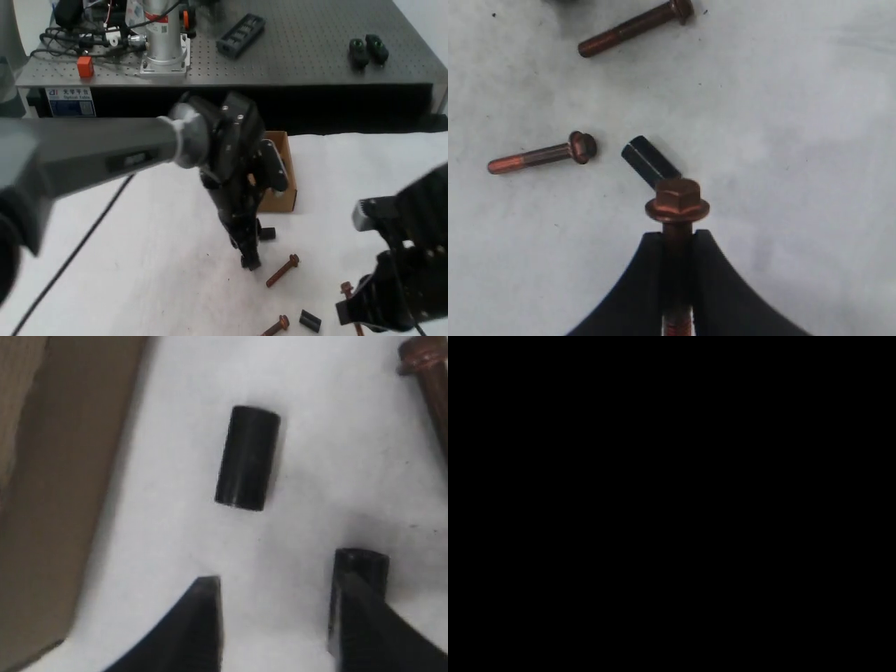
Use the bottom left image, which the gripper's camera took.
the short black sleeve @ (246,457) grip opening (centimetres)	1.7
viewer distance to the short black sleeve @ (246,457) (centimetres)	14.3
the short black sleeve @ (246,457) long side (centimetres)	3.3
